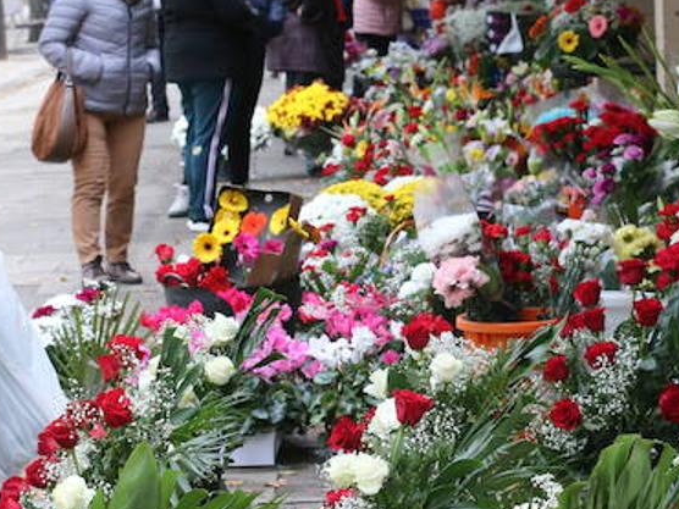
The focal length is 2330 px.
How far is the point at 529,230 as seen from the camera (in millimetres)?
8392

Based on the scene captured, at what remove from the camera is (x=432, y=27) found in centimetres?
1845

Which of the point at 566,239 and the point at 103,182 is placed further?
the point at 103,182

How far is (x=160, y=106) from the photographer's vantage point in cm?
2101

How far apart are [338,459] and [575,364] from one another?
4.34 ft

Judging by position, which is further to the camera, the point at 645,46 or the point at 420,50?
the point at 420,50

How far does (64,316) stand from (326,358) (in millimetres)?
886

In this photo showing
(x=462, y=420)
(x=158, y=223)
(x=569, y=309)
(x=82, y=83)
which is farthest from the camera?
(x=158, y=223)

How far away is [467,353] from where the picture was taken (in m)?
6.07

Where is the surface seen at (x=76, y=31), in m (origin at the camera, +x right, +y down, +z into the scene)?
(-1.25, -1.06, 11.08)

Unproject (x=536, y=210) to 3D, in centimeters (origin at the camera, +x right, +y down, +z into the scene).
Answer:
(78, -17, 926)

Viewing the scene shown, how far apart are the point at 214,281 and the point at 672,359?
9.20 feet

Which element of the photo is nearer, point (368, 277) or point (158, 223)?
point (368, 277)

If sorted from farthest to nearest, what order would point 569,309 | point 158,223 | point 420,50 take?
1. point 420,50
2. point 158,223
3. point 569,309

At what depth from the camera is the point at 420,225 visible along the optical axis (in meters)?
9.19

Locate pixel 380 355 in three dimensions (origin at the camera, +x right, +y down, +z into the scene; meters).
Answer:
(0.14, 0.34, 7.74)

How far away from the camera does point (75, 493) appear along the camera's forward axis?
16.4ft

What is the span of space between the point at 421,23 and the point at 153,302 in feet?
32.4

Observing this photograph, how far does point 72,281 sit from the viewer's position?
12.0 meters

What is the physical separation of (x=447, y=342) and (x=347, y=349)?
1900 mm

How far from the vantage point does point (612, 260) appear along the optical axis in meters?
7.78

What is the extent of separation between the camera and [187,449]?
6.62m

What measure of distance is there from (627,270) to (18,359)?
1755mm
